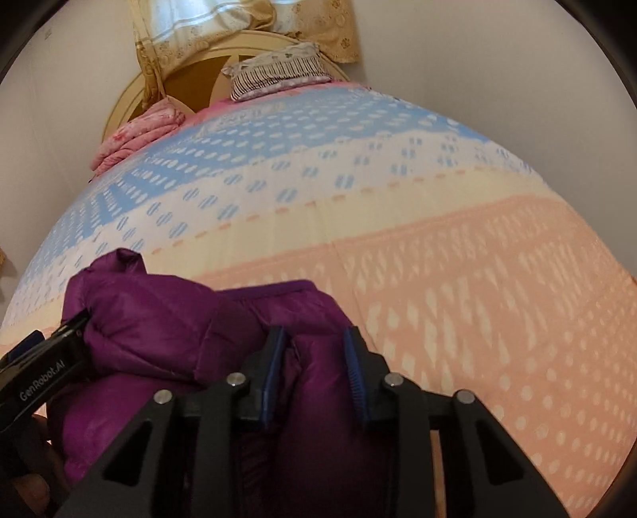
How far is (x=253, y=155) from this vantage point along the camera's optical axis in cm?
39.3

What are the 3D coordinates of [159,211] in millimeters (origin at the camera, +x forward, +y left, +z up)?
(329, 242, 97)

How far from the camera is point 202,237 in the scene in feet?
0.836

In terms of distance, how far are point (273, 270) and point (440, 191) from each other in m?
0.197

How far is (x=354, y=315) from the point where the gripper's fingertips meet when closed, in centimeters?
4.3

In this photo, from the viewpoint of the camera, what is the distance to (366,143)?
0.344 meters

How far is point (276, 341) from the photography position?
0.335 ft

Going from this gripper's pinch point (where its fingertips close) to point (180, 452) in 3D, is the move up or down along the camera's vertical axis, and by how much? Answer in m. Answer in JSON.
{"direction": "down", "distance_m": 0.020}

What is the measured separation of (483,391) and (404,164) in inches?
10.90

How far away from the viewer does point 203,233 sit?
261mm

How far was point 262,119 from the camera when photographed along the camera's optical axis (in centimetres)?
57.6

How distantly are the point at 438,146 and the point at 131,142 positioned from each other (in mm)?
1338

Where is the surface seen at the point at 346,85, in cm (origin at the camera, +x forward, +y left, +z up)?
(86.5, -15.8, 83.9)

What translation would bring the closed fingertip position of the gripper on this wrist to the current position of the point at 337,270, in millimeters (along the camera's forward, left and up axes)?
(62, -19, 38)

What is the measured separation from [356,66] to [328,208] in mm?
1641

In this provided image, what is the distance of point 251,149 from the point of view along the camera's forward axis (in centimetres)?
41.6

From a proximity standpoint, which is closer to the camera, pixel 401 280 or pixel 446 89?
pixel 401 280

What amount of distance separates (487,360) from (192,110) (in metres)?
1.783

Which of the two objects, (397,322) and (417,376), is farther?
(397,322)

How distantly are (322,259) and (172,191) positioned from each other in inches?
13.11

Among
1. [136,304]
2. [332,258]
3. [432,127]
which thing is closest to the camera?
[136,304]

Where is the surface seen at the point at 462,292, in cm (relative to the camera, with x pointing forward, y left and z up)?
(15.1, -10.7, -1.4)

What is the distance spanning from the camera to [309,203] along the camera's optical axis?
259 millimetres

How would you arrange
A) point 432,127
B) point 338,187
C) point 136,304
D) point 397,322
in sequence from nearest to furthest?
point 136,304, point 397,322, point 338,187, point 432,127

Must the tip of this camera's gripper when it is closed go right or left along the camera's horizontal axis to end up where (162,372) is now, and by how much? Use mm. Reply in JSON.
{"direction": "left", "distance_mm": 77}

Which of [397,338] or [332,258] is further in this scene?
[332,258]

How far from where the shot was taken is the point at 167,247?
0.849 feet
